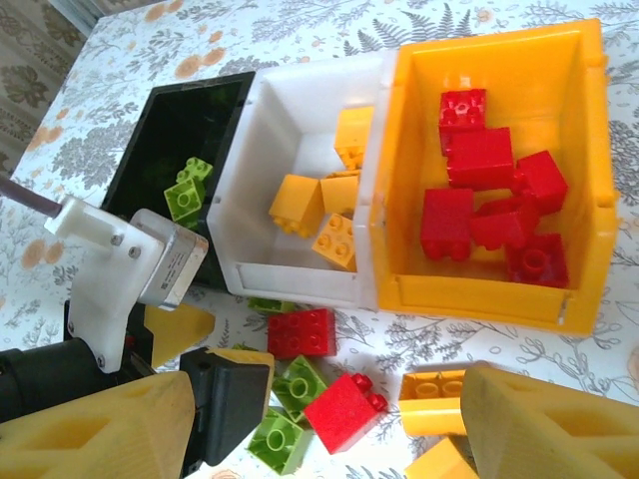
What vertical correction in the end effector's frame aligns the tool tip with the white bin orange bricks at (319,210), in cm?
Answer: down: 4.3cm
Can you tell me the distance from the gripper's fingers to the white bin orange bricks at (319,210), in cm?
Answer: 23.6cm
